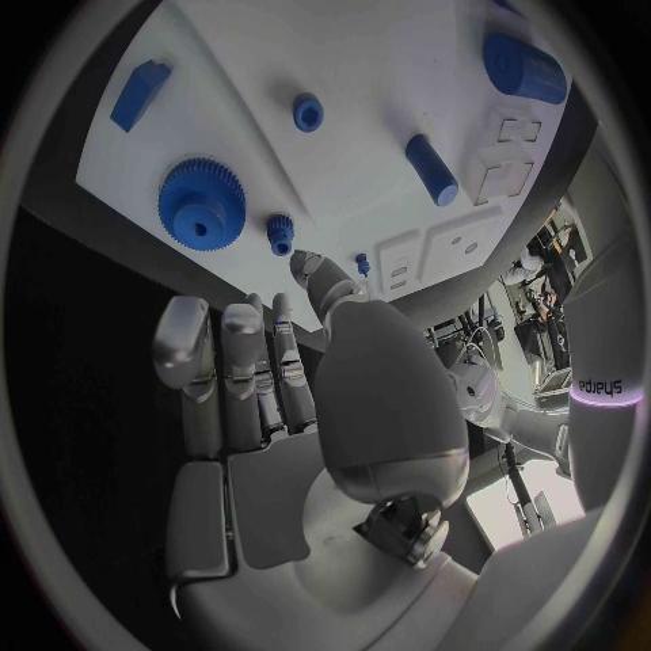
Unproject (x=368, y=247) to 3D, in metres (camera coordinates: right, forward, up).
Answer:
(0.052, 0.184, 0.066)

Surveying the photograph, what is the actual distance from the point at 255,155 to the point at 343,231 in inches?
3.73

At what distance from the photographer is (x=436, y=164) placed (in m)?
0.071

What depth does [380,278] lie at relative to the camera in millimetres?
239

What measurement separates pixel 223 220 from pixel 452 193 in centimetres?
13.3

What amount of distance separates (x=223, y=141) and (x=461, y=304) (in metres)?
0.669

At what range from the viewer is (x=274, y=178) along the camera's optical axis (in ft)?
0.339

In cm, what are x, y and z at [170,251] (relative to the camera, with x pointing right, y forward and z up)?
(-12.6, 12.0, 5.0)

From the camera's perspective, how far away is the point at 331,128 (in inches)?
2.86

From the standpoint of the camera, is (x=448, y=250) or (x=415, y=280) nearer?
(x=448, y=250)

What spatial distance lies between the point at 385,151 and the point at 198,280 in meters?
0.184

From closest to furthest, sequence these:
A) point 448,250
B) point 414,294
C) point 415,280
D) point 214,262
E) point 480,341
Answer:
point 214,262 → point 448,250 → point 415,280 → point 414,294 → point 480,341

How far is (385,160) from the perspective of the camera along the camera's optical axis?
0.302 feet

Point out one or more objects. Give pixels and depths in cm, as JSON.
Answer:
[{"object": "blue toothed gear", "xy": [201, 202], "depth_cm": 8.4}, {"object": "smaller blue pinion", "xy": [281, 232], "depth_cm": 12.6}]

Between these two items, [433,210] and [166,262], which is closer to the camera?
[166,262]

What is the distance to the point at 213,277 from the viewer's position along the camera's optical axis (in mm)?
166

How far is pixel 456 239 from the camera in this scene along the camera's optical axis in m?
0.180

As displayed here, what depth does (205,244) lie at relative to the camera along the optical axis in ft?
0.359
